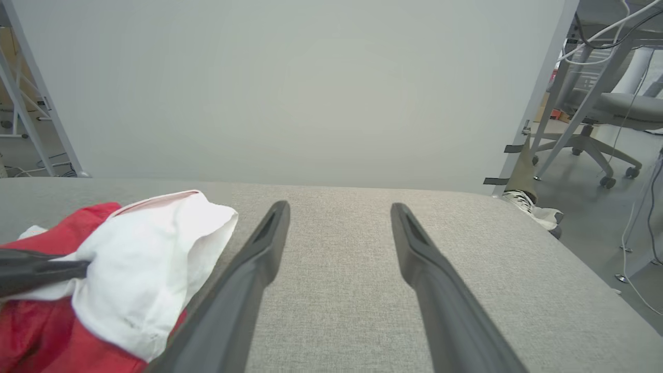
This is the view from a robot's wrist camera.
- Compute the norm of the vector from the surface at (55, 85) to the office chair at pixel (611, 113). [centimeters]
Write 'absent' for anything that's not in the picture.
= 211.6
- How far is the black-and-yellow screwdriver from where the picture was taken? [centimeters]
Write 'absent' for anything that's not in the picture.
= absent
